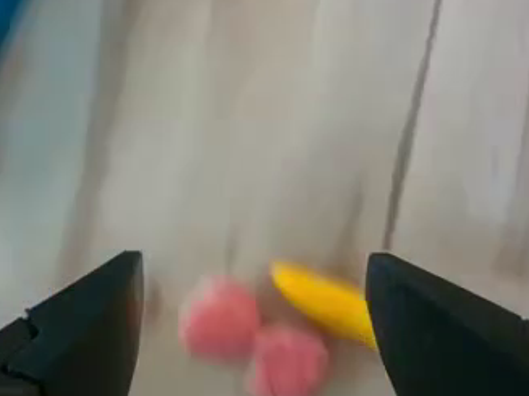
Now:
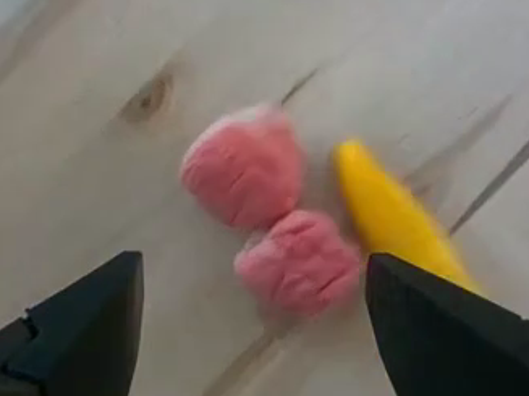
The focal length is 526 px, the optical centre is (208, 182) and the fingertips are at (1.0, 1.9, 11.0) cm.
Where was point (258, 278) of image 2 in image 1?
[261, 389]
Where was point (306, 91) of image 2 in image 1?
[239, 247]
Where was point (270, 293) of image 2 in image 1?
[273, 395]
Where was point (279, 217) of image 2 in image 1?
[251, 342]
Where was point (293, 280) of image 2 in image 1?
[282, 380]
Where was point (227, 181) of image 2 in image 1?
[209, 339]
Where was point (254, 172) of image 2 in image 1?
[218, 325]
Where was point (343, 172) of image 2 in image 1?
[278, 288]
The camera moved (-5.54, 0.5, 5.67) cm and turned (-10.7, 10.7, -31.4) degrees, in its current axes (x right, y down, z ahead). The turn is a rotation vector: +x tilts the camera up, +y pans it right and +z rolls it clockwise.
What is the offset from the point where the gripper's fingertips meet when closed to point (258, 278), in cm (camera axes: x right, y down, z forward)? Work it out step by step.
In image 1: (261, 389)
Lens distortion: small
With the camera's turn undone = (261, 389) rotated by (10.7, -10.7, 31.4) degrees = (81, 260)
Disparity in x = 81 - 258 = -177 px
Pixels from centre = 81 - 208 = -127 px
Depth = (focal length * move right - pixels from centre * move ahead) / disparity = (526 * (-5.54) - (-127) * 5.67) / (-177) = (-2914.04 - (-720.09)) / (-177) = -2193.95 / (-177) = 12.4 cm
Right of the camera = (x - centre x) * depth / focal length = (258 - 208) * 12.4 / 526 = 1.2 cm
Down from the camera = (y - centre y) * depth / focal length = (278 - 182) * 12.4 / 526 = 2.3 cm
Offset = (right, down, depth) - fingertips = (1.2, 2.3, 12.4) - (1.0, 1.9, 11.0) = (0.2, 0.4, 1.4) cm
Is that point where the fingertips would close? maybe
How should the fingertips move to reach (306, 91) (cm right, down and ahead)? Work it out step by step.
In image 1: (239, 247)
Lens distortion: small
With the camera's turn undone = (239, 247) rotated by (10.7, -10.7, 31.4) degrees = (133, 133)
Disparity in x = 133 - 306 = -173 px
Pixels from centre = 133 - 208 = -75 px
Depth = (focal length * move right - pixels from centre * move ahead) / disparity = (526 * (-5.54) - (-75) * 5.67) / (-173) = (-2914.04 - (-425.25)) / (-173) = -2488.79 / (-173) = 14.4 cm
Right of the camera = (x - centre x) * depth / focal length = (306 - 208) * 14.4 / 526 = 2.7 cm
Down from the camera = (y - centre y) * depth / focal length = (91 - 182) * 14.4 / 526 = -2.5 cm
Offset = (right, down, depth) - fingertips = (2.7, -2.5, 14.4) - (1.0, 1.9, 11.0) = (1.7, -4.4, 3.4) cm
Is that point where the fingertips would close? no
